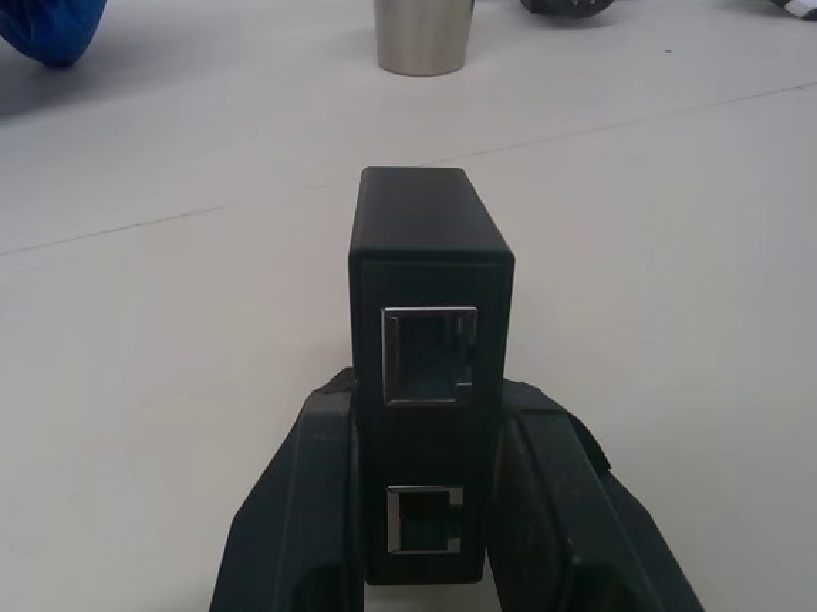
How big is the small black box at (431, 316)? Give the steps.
True size ≈ 7.1 cm
Endpoints: (431, 168), (431, 581)
Size in pixels = 581 - 168 = 413 px
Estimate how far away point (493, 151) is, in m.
0.227
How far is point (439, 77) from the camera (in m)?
0.291
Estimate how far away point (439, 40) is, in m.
0.285
